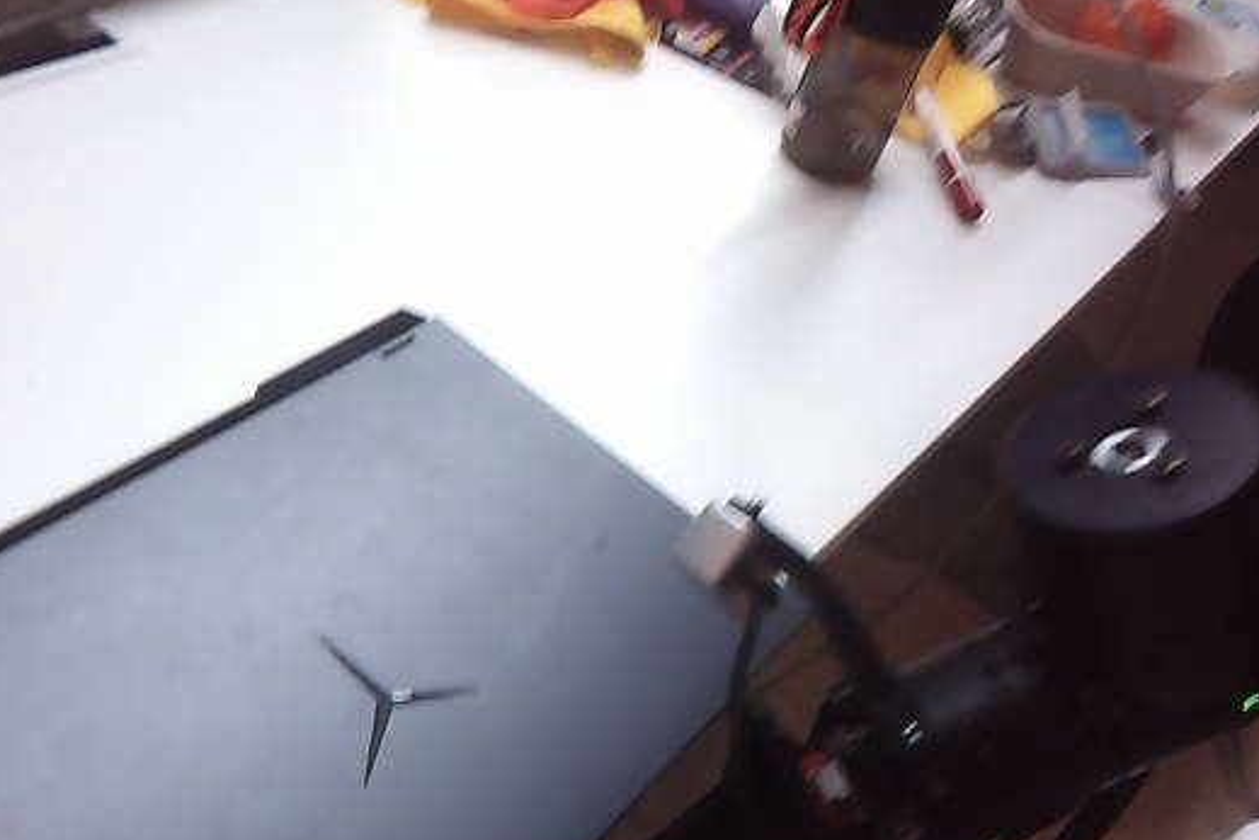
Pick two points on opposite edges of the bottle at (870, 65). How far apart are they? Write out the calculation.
Actual size ≈ 6.4 cm
Edges: (827, 43), (912, 86)
Size in the image = √((912 − 827)² + (86 − 43)²) = 95 px
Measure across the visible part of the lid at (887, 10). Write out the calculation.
Actual size ≈ 6.3 cm
Edges: (850, 10), (949, 10)
Size in the image = 949 − 850 = 99 px
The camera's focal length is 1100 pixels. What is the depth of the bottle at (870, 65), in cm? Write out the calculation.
Distance = focal length × actual size / size in the image = 1100 × 6.4 / 95 = 74.1 cm
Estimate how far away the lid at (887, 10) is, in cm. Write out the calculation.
Distance = focal length × actual size / size in the image = 1100 × 6.3 / 99 = 70.0 cm
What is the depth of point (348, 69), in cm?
76.2
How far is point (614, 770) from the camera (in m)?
0.432
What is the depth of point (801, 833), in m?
0.320
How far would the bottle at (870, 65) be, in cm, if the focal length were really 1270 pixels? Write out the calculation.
Distance = focal length × actual size / size in the image = 1270 × 6.4 / 95 = 85.6 cm
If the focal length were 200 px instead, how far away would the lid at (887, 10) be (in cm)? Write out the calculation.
Distance = focal length × actual size / size in the image = 200 × 6.3 / 99 = 12.7 cm
